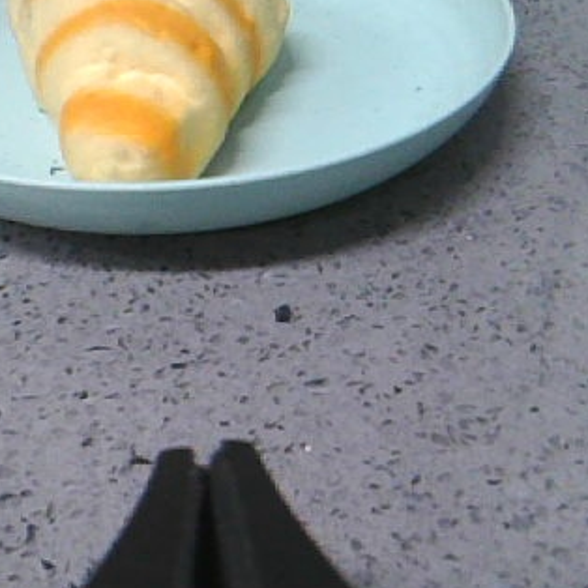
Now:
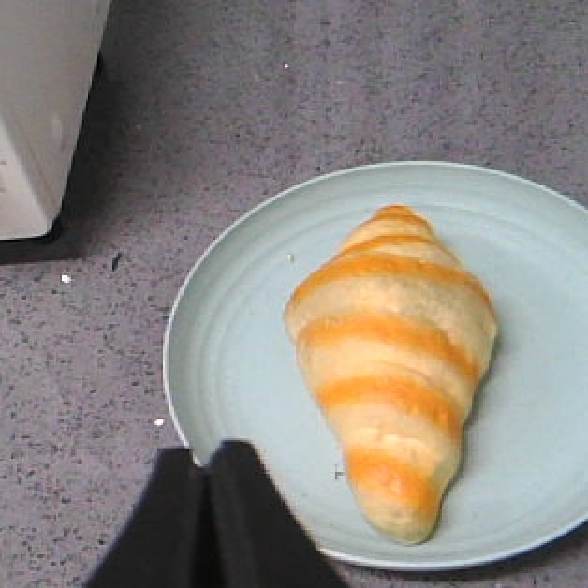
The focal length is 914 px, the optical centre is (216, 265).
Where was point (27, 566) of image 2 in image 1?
out of view
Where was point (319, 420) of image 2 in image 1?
[40, 117]
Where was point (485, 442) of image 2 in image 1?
[265, 142]
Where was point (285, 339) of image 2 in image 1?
[12, 58]
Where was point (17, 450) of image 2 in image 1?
out of view
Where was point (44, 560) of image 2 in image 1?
out of view
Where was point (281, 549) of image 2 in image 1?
on the gripper
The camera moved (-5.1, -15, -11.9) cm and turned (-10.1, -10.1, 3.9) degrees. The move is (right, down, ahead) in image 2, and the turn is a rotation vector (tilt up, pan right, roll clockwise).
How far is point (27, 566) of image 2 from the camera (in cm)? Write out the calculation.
Match in image 1: out of view, so can't triangulate
Estimated depth ≈ 36.4 cm
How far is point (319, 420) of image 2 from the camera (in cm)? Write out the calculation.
Match in image 1: (40, 117)
Lens distortion: small
Corrected for the turn = (40, 117) rotated by (10.1, 10.1, -3.9) degrees = (184, -43)
Disparity in y = -43 - 420 = -463 px
Pixels from centre = -43 - 265 = -308 px
Depth = (focal length · move down - pixels from centre · move ahead) / disparity = (914 · (-15) - (-308) · (-11.9)) / (-463) = (-13710 - 3665.2) / (-463) = -17375.2 / (-463) = 37.5 cm
